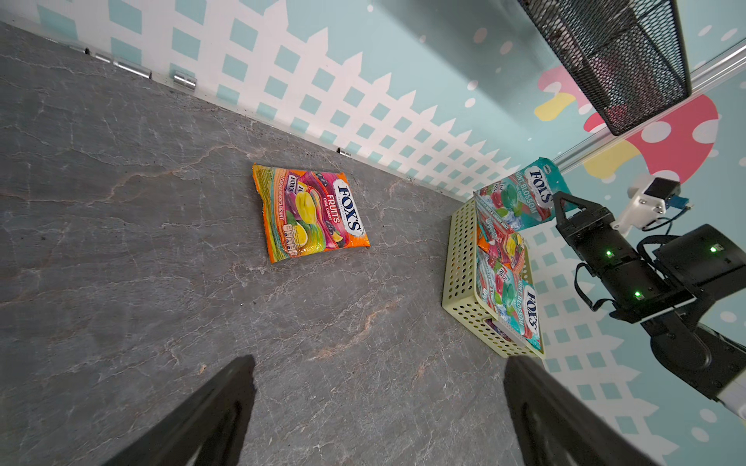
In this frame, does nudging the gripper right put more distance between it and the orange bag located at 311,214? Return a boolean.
true

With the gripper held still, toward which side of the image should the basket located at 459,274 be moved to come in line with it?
left

